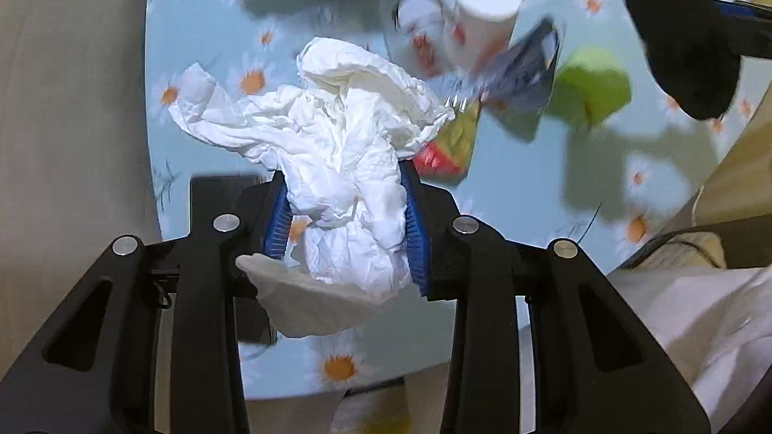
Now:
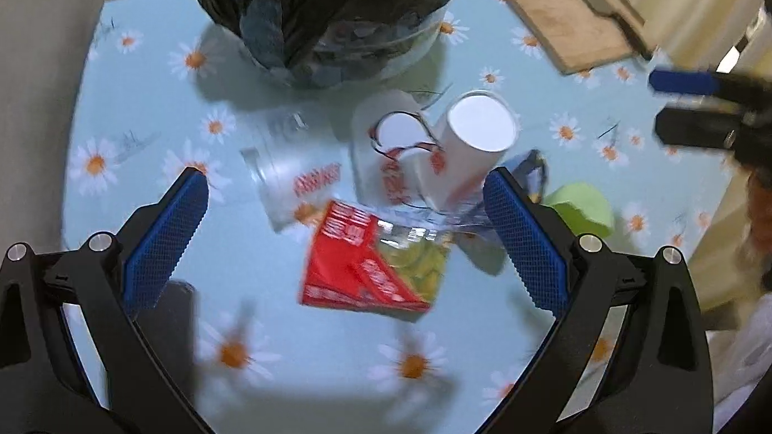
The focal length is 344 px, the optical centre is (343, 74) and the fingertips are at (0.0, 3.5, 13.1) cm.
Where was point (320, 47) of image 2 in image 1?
out of view
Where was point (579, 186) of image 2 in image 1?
[592, 50]
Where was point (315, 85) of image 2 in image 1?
out of view
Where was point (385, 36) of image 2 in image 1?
out of view
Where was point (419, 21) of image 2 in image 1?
out of view
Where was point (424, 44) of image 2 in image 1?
out of view
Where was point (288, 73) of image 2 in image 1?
out of view
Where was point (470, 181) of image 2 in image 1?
[488, 51]
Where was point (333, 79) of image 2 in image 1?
out of view
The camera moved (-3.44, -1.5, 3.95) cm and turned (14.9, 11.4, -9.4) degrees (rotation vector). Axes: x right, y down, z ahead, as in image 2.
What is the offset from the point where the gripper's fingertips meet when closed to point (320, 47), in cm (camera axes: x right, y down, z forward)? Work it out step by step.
Match in image 1: out of view, so can't triangulate
Depth ~ 24.9 cm
Right of the camera = (x - centre x) * depth / focal length = (320 - 343) * 24.9 / 344 = -1.7 cm
Down from the camera = (y - centre y) * depth / focal length = (47 - 74) * 24.9 / 344 = -2.0 cm
Offset = (right, down, depth) - fingertips = (-1.7, -2.0, 24.9) - (0.0, 3.5, 13.1) = (-1.7, -5.5, 11.8) cm
Between the fingers? no
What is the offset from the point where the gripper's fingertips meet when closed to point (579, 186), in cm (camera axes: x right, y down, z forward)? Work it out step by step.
Match in image 1: (592, 50)
Lens distortion: too large to triangulate
Depth ~ 20.4 cm
Right of the camera ~ 17.8 cm
Down from the camera ~ 8.5 cm
Offset = (right, down, depth) - fingertips = (17.8, 8.5, 20.4) - (0.0, 3.5, 13.1) = (17.8, 5.0, 7.3) cm
Between the fingers? no
